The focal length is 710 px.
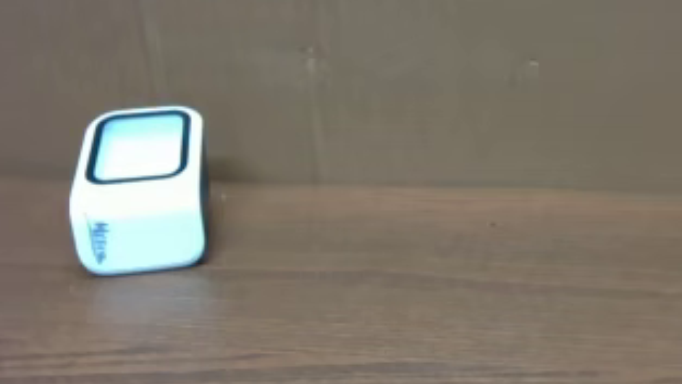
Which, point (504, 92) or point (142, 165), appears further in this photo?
point (504, 92)

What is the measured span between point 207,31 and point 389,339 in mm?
340

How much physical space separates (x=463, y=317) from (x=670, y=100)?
0.27 m

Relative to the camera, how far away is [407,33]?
1.932 ft

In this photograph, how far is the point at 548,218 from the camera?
56.1 cm

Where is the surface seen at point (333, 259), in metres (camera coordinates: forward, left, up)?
(0.527, 0.004, -0.050)

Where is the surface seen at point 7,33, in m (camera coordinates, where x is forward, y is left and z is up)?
(0.686, 0.301, 0.145)

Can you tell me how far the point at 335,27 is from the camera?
0.60m

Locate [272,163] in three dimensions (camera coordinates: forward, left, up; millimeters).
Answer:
(673, 61, 26)

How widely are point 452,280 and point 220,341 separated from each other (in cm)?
16.0

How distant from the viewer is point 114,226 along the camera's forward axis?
20.18 inches

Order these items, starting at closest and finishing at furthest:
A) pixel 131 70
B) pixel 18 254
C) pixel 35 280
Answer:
pixel 35 280 → pixel 18 254 → pixel 131 70

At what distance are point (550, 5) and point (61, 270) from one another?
42.7 centimetres

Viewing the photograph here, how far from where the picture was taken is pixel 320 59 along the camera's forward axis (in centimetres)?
61.8

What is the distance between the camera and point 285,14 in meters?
0.61

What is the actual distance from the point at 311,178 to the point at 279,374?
0.933ft

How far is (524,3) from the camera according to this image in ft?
1.82

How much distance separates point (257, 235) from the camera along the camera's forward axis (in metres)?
0.58

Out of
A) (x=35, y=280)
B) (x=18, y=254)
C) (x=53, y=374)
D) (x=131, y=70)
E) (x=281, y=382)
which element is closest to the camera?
(x=281, y=382)

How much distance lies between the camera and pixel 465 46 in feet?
1.90

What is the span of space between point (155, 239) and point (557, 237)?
0.30m

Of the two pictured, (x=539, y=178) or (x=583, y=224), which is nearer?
(x=583, y=224)

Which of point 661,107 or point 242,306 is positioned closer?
point 242,306
